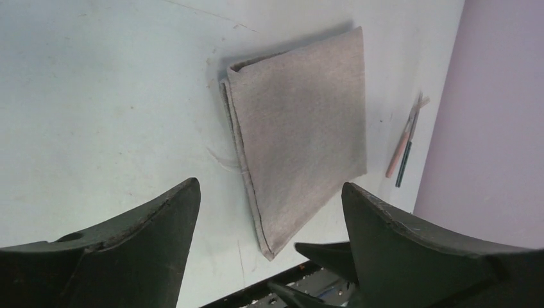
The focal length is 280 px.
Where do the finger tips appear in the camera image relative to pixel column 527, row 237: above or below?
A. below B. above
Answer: B. above
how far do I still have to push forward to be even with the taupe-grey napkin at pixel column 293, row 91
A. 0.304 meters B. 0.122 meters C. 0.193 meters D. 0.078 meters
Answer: C. 0.193 meters
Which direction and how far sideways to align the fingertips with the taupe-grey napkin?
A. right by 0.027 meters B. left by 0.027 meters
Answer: A. right by 0.027 meters
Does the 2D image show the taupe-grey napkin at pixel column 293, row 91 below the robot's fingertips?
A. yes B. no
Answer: B. no
